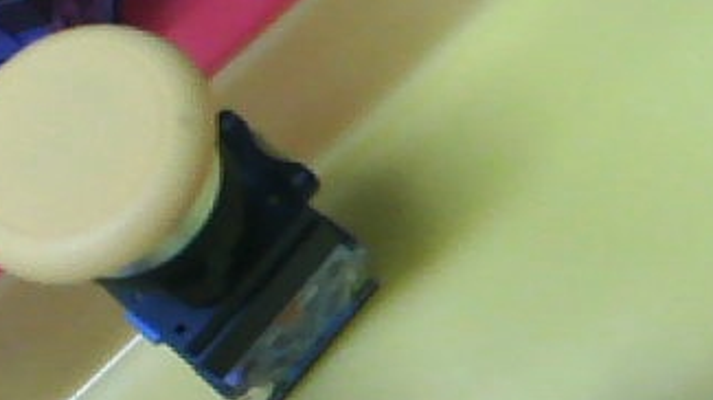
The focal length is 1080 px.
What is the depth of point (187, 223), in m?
0.15
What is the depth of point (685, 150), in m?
0.21
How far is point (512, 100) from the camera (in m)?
0.23
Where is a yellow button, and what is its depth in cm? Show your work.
Pixel: (86, 170)
Opposite edges: (67, 31), (98, 277)
Apparent span = √((98 - 67)² + (277 - 31)²) = 248 px
Actual span ≈ 3.6 cm
Depth = focal length · actual span / apparent span = 1080 · 3.6 / 248 = 15.7 cm
